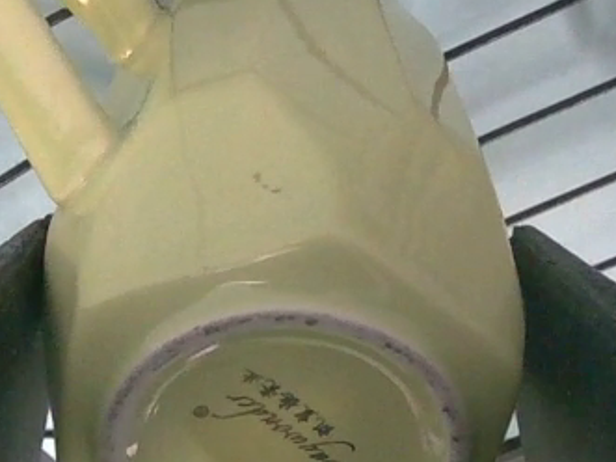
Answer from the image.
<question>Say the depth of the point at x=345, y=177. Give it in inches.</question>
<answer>I'd estimate 4.0 in.</answer>
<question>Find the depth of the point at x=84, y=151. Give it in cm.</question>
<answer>11.6 cm.</answer>
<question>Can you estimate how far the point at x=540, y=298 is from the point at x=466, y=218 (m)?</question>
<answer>It comes to 0.021 m.</answer>
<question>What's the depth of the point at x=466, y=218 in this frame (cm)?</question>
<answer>The depth is 10.9 cm.</answer>
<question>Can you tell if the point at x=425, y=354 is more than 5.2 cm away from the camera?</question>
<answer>yes</answer>
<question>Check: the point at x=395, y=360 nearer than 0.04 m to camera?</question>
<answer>no</answer>
